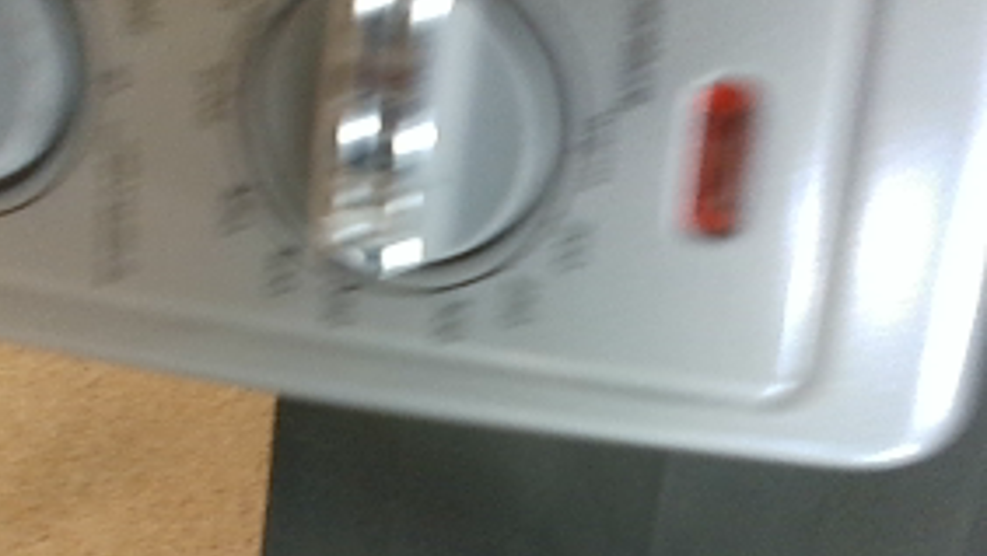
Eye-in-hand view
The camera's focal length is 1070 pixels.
If a laser pointer's dot moved from the shiny round knob near (400, 124) to the red indicator lamp near (719, 155) on a screen displaying this picture, would it travel left or right?
right
Suppose a toy car drives from the red indicator lamp near (719, 155) straight to the photo's left side. Does it have to cross the middle of the photo?
yes
